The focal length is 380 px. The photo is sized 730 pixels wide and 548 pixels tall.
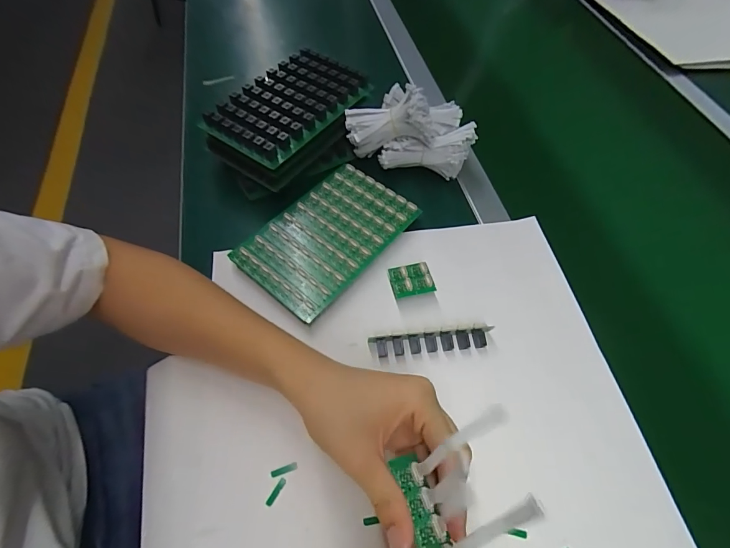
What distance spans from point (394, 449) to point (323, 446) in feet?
0.179

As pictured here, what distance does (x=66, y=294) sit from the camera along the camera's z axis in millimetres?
315

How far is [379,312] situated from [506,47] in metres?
1.085

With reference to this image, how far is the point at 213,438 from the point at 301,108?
1.182 ft

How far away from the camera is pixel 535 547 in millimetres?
292

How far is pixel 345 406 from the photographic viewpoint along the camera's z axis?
25.5 cm

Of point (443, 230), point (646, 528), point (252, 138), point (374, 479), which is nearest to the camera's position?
point (374, 479)

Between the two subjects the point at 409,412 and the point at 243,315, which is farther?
the point at 243,315

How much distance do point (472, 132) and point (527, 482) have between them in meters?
0.375

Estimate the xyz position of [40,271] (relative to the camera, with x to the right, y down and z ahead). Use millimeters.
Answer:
(-250, -2, 294)

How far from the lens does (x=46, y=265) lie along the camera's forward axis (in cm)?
29.9

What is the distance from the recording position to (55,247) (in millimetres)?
308

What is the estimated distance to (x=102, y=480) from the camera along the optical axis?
430mm

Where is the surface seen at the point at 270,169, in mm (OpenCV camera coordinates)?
(-104, -115, 422)

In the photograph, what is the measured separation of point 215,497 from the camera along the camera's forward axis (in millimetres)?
322

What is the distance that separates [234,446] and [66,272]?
0.661 feet

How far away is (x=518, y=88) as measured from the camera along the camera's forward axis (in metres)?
1.158

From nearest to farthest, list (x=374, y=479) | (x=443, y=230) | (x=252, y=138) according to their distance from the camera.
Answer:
(x=374, y=479), (x=252, y=138), (x=443, y=230)

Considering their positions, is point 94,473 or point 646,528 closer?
point 646,528

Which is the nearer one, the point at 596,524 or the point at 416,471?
the point at 416,471

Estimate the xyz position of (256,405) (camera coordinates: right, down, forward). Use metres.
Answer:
(-0.099, 0.119, 0.348)

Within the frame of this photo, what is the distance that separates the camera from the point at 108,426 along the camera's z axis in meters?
0.460

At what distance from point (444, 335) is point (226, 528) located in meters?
0.248
